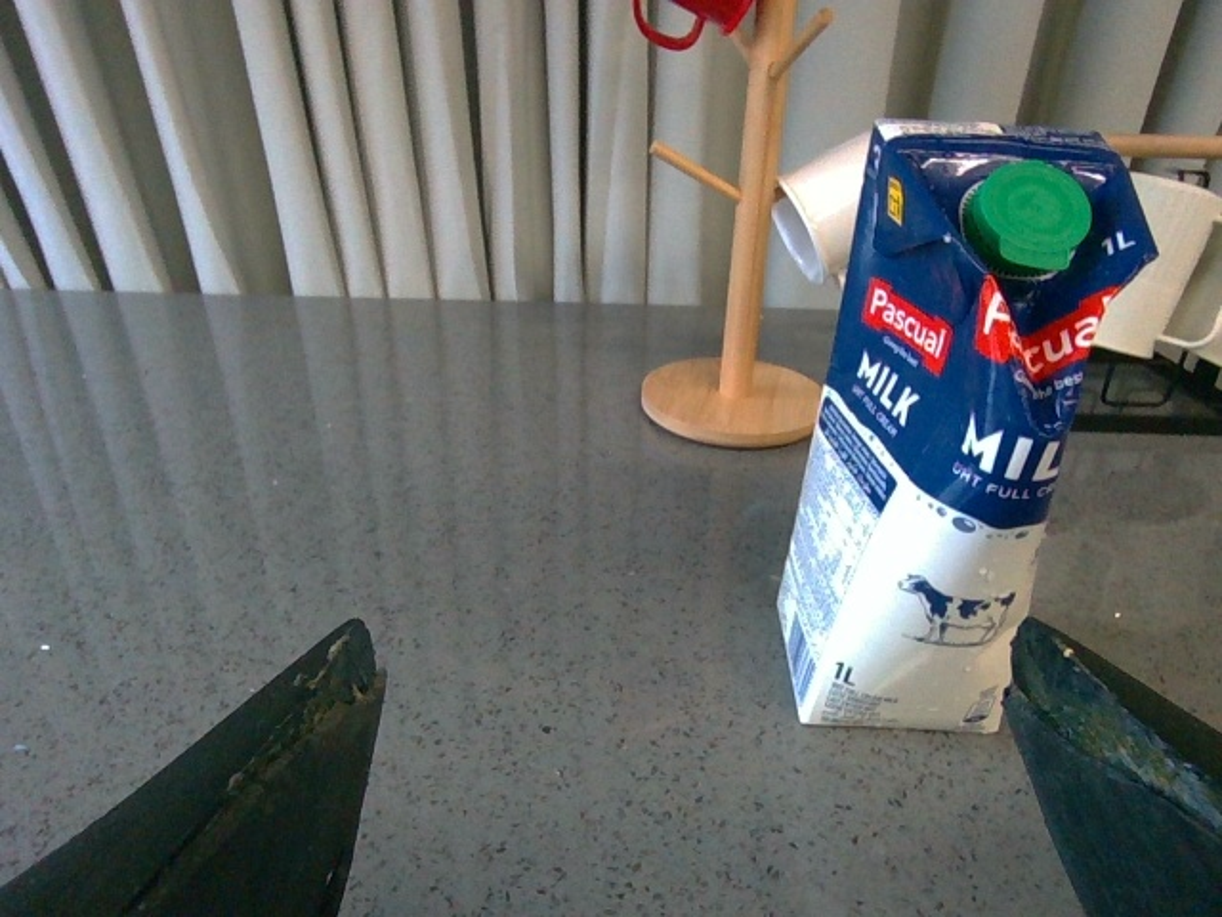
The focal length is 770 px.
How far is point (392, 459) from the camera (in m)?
0.447
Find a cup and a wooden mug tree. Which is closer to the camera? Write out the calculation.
Cup: pixel (816, 211), depth ≈ 42.6 cm
Wooden mug tree: pixel (745, 402), depth ≈ 50.0 cm
Depths: 42.6 < 50.0
Answer: cup
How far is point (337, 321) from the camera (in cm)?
65.2
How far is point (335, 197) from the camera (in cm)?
66.7
